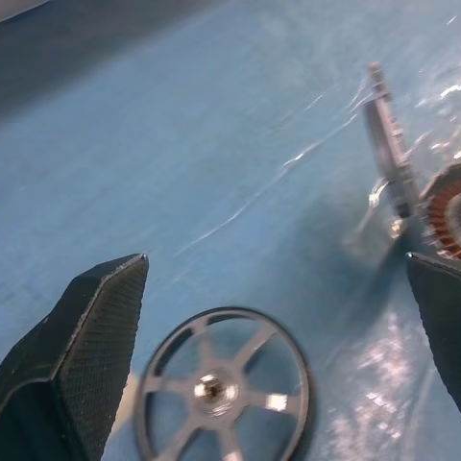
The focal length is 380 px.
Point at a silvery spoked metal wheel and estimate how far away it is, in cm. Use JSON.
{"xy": [218, 394], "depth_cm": 18.3}
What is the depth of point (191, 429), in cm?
17.4
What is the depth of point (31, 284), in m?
0.231
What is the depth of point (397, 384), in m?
0.179
